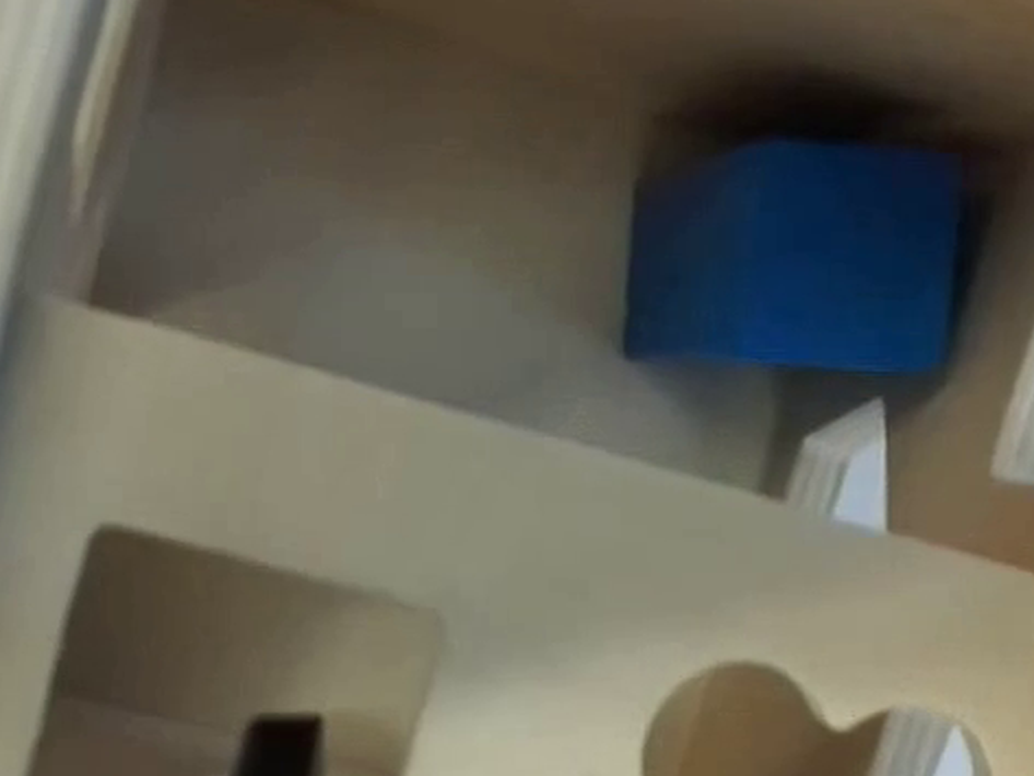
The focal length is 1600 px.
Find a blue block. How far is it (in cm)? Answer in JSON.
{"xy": [792, 237], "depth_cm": 22.4}
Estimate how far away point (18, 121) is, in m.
0.139
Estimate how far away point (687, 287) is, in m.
0.245
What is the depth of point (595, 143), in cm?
27.0
